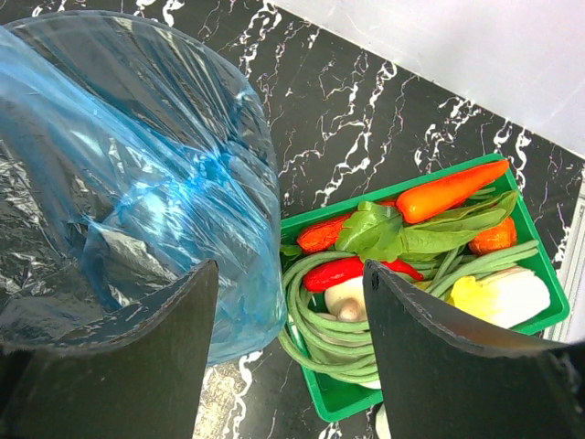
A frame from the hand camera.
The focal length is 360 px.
1. How far back from the lens is pixel (x=362, y=203) (cm)?
About 46.6cm.
2. I'd like the distance from the camera to pixel (x=154, y=385). Measure in cm.
About 8.2cm.
3. From the camera's point of view, which is nearer: pixel (x=188, y=179) or pixel (x=548, y=48)?
Pixel (x=188, y=179).
4. distance from camera to pixel (x=153, y=337) (cm)?
About 8.1cm.
5. Tell me the distance from the viewpoint to pixel (x=131, y=284). Measure in cm.
About 20.6cm.
6. From this vantage point, how far off is pixel (x=279, y=381) (cm)?
About 47.6cm.
